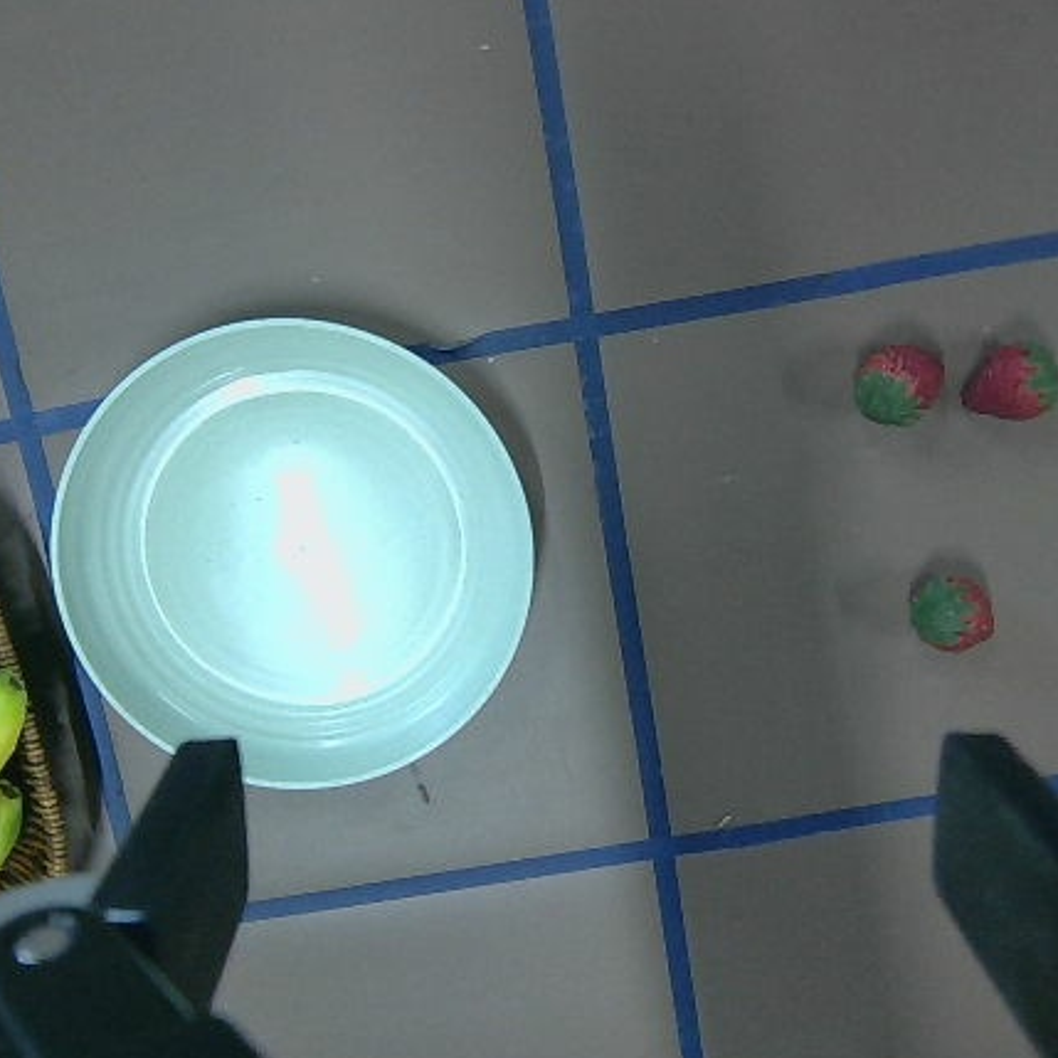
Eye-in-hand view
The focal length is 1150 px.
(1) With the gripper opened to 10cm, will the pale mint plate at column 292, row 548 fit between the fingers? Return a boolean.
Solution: False
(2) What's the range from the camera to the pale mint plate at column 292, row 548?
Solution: 19.1in
